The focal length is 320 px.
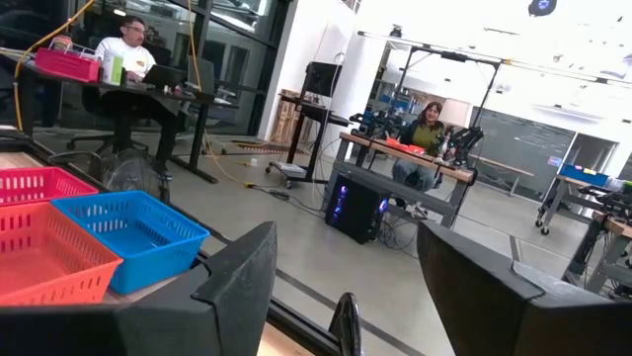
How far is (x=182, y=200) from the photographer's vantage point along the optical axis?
8.531 ft

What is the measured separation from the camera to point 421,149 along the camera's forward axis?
3003mm

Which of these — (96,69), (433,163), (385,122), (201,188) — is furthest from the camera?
(385,122)

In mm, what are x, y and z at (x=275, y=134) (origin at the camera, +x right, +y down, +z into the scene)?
(-746, -695, 5165)

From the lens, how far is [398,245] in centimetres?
296.5

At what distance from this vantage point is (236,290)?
69 millimetres

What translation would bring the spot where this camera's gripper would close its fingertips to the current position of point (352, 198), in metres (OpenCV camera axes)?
(0.268, 0.163, 2.817)

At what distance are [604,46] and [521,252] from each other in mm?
2635

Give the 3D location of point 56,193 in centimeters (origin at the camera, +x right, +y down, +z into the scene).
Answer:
(-38.1, 2.2, 45.6)

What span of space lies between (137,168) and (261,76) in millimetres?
3416

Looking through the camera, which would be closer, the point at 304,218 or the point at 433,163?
the point at 433,163

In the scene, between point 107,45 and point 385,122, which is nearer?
point 107,45

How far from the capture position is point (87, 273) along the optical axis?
0.284 meters

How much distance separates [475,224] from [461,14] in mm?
2802

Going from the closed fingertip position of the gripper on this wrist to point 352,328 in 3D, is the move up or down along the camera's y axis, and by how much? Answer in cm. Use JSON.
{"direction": "down", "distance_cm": 14.1}

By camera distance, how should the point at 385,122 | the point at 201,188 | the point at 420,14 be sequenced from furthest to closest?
the point at 420,14 > the point at 385,122 > the point at 201,188

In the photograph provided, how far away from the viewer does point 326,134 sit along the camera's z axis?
3953mm

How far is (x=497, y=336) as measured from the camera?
0.067 m

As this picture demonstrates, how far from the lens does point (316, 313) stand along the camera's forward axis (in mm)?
1707

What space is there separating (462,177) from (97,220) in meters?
2.749

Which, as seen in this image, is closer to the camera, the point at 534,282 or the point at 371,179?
the point at 534,282

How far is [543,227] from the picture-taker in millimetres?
4320

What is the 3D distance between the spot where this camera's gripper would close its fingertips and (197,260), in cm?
37.6

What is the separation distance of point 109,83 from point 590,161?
203.83 inches

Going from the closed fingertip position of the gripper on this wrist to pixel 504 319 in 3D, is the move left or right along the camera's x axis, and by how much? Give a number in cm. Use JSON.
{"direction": "right", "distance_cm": 2.6}

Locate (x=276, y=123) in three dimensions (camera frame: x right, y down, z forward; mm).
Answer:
(-725, -879, 5126)

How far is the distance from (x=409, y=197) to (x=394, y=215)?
252 millimetres
